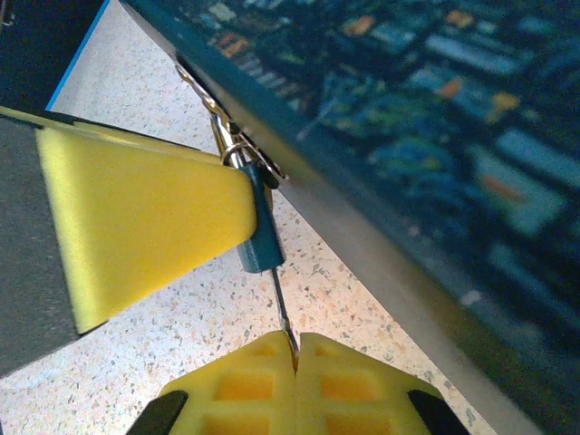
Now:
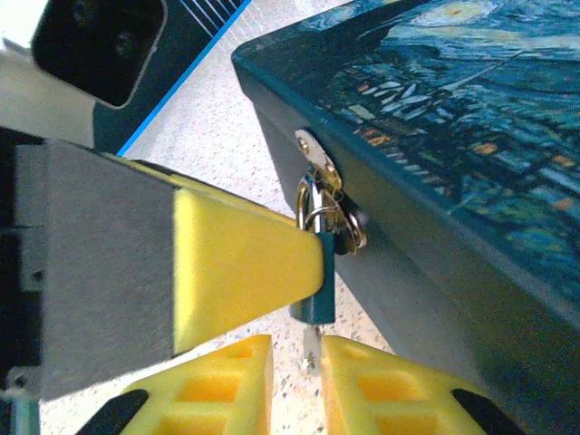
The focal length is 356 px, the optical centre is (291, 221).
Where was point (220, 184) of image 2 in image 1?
[151, 131]
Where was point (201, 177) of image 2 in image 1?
[130, 127]
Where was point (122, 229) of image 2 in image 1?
out of view
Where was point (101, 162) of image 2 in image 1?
out of view
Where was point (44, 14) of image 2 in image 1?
out of view
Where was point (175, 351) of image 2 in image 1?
moved
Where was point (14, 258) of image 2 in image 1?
out of view
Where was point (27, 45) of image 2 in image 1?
out of view
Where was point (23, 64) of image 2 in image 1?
out of view
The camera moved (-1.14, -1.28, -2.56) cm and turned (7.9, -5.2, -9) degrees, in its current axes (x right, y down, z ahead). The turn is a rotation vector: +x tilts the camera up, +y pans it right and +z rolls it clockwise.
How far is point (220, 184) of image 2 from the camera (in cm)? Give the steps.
In image 1: (151, 131)
Lens distortion: small
Corrected for the turn = (151, 131) rotated by (-7.9, 5.2, 9) degrees = (201, 166)
Disparity in x = 201 - 220 = -19 px
Pixels from centre = 201 - 291 = -90 px
Depth = (focal length * move right - pixels from centre * move ahead) / disparity = (356 * (-1.14) - (-90) * (-2.56)) / (-19) = (-405.84 - 230.4) / (-19) = -636.24 / (-19) = 33.5 cm
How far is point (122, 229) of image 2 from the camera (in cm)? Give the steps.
In image 1: out of view, so can't triangulate
Depth by eye ~ 7.5 cm
